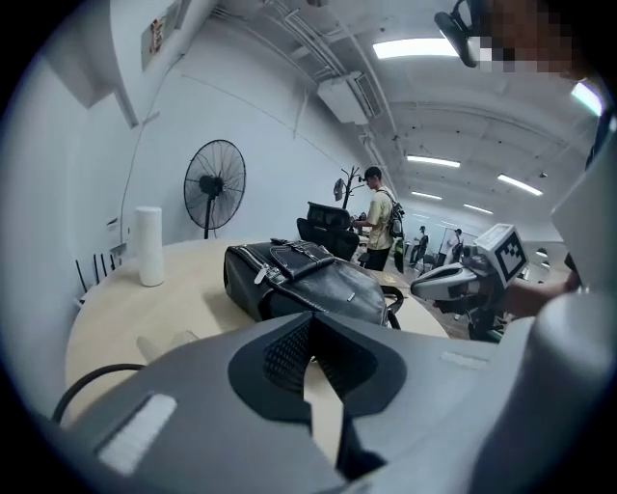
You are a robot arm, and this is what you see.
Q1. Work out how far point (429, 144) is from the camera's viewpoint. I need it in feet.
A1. Roughly 7.5 feet.

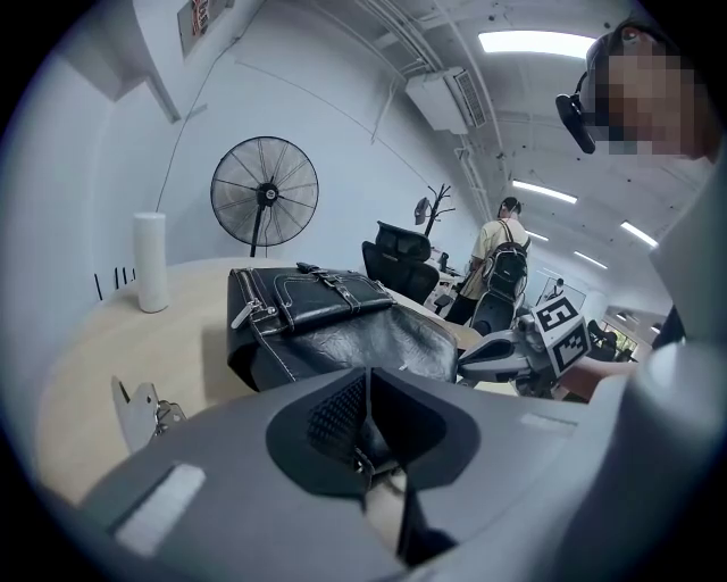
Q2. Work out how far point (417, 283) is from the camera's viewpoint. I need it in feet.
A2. Roughly 3.0 feet.

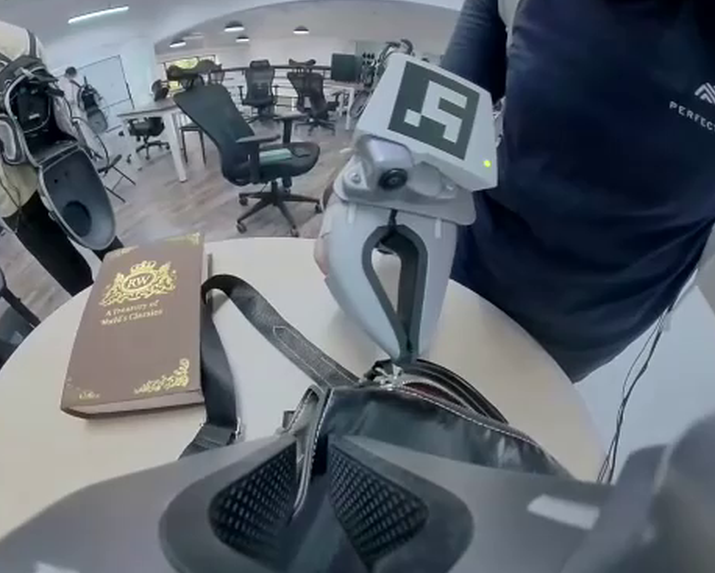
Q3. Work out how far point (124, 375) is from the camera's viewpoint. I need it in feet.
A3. Roughly 0.4 feet.

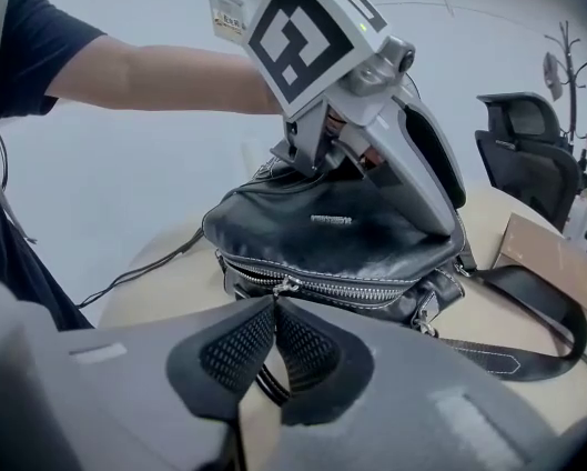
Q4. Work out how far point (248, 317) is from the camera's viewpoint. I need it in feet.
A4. Roughly 0.3 feet.

